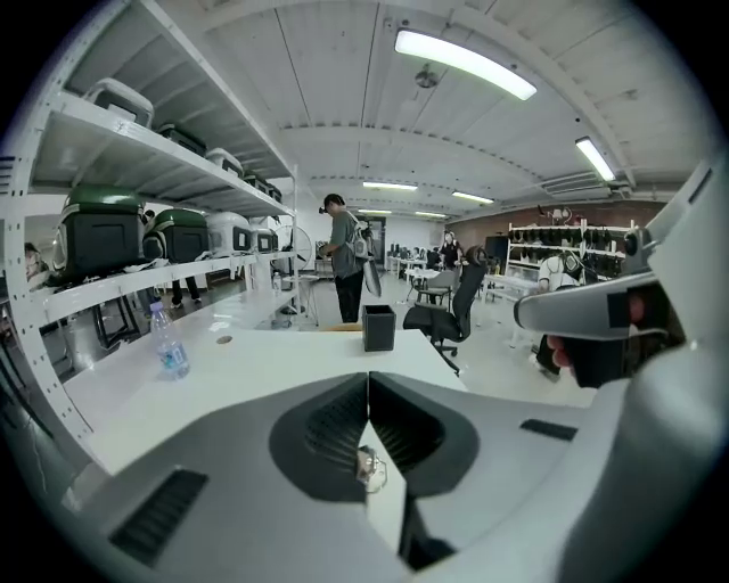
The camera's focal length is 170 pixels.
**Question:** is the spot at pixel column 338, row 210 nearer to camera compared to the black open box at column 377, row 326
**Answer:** nope

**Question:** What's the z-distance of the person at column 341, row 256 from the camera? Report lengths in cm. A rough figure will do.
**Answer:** 169 centimeters

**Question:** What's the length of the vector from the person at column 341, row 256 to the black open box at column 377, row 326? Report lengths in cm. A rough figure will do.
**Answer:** 133 centimeters

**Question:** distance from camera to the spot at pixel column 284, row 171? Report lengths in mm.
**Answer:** 1334 millimeters

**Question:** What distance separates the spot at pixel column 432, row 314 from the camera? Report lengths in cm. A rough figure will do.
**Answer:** 121 centimeters

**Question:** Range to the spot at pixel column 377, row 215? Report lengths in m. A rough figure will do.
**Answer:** 4.59 meters

